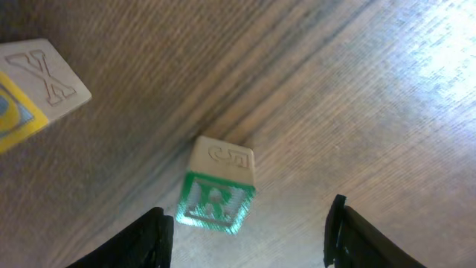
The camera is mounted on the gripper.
> I'm curious how wide the block at 219,185 is.
A: 1.2 inches
B: 0.7 inches
A
> In this picture, how far from the camera is the block at 219,185?
A: 5.8 inches
B: 4.0 inches
B
